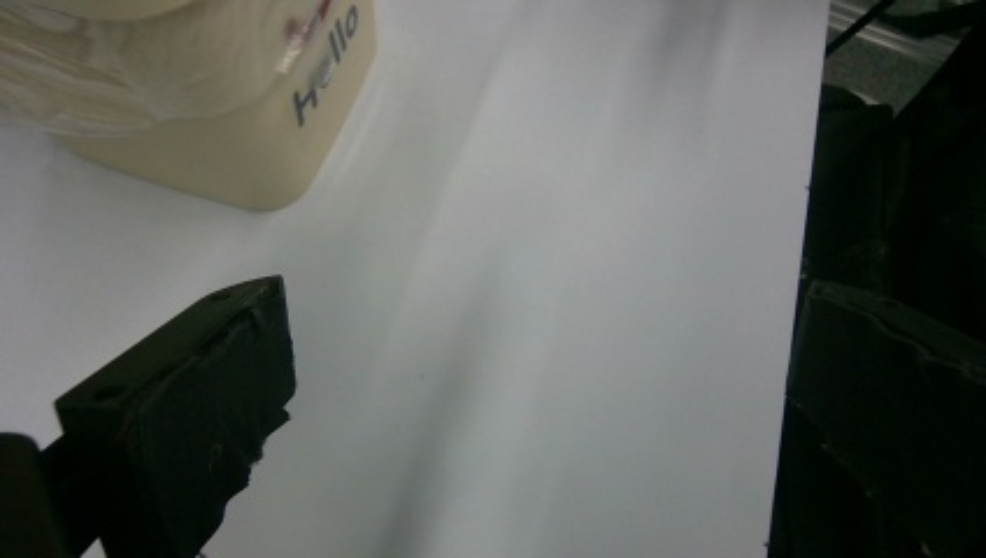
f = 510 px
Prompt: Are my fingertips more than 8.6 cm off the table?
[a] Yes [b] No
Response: a

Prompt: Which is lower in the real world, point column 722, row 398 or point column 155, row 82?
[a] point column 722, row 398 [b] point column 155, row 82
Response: a

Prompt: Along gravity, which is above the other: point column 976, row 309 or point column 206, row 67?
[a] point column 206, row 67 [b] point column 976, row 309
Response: a

